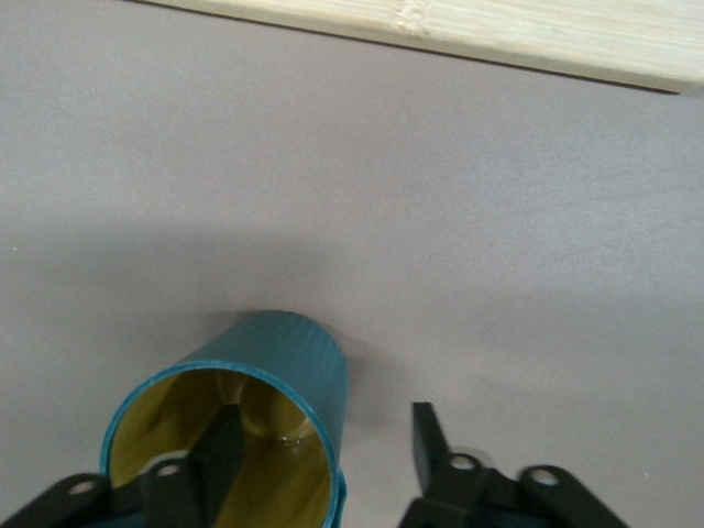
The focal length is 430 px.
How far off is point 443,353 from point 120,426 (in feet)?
0.500

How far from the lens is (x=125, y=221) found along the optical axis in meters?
0.222

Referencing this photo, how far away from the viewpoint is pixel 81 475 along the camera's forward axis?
10.6cm

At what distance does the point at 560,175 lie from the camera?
8.57 inches

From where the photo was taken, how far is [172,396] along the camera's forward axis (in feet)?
0.575

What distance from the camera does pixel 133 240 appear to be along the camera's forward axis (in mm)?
223

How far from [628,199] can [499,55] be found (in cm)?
9.9

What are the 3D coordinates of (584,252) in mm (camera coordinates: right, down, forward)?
(120, -7, 220)

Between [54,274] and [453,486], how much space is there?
0.743 feet

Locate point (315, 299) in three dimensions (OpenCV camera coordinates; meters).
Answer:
(-0.021, 0.018, 0.222)

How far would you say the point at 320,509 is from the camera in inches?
6.16

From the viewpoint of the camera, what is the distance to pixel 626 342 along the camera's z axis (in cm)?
22.3

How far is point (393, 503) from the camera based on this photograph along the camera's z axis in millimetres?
235

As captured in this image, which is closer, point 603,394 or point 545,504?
point 545,504

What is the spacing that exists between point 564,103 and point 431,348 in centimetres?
14.3

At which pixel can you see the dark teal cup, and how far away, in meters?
[275, 385], 0.137 meters

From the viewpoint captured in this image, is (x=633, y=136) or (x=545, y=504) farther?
(x=633, y=136)
